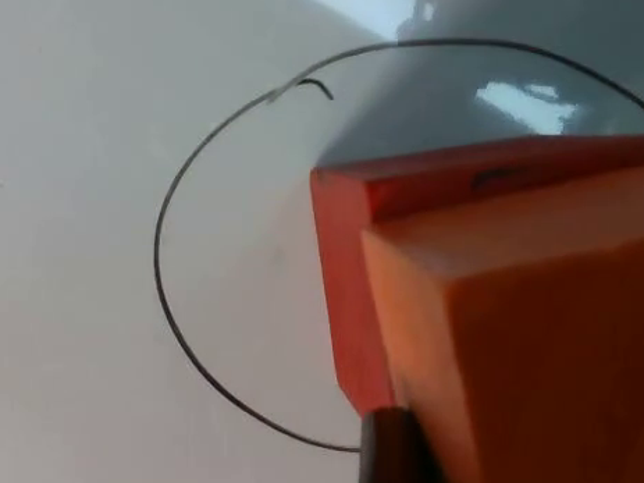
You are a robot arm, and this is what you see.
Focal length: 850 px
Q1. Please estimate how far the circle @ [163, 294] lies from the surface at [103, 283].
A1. 0.013 meters

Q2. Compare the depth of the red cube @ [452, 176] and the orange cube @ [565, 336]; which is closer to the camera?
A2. the orange cube

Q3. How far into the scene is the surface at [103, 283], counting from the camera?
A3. 0.176 meters

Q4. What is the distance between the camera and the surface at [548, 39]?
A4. 0.186 meters

